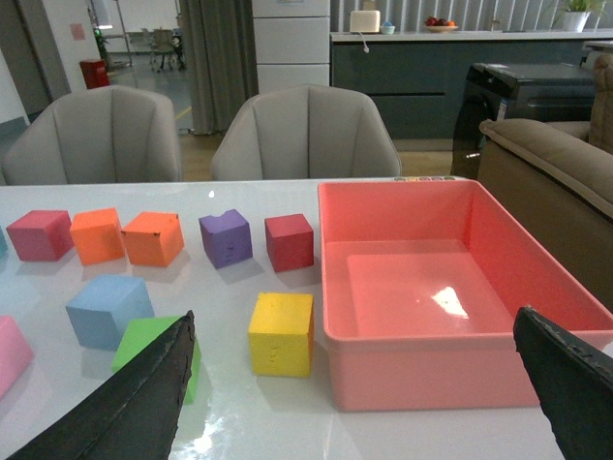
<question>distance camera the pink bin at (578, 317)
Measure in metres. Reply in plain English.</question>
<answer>The range from the camera to the pink bin at (578, 317) is 0.357 m.</answer>
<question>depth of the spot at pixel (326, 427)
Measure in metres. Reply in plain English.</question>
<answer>The spot at pixel (326, 427) appears at a camera distance of 0.355 m.</answer>
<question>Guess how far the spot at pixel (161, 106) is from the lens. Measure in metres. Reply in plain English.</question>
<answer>The spot at pixel (161, 106) lies at roughly 1.011 m from the camera.</answer>
